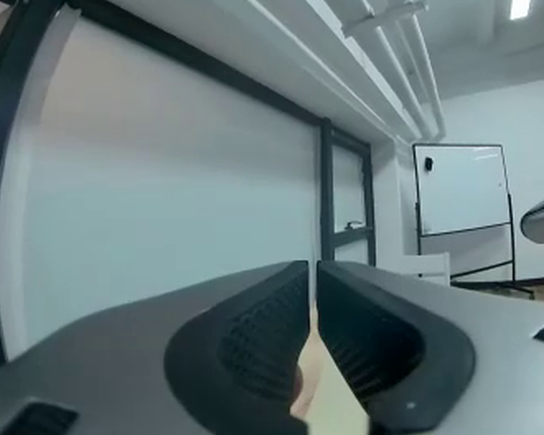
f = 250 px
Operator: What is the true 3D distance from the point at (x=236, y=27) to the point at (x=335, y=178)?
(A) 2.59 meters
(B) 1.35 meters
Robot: B
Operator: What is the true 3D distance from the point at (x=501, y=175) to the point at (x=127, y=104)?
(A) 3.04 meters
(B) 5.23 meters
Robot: A
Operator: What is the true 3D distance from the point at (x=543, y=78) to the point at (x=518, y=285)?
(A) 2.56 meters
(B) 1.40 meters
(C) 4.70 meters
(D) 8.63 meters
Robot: A
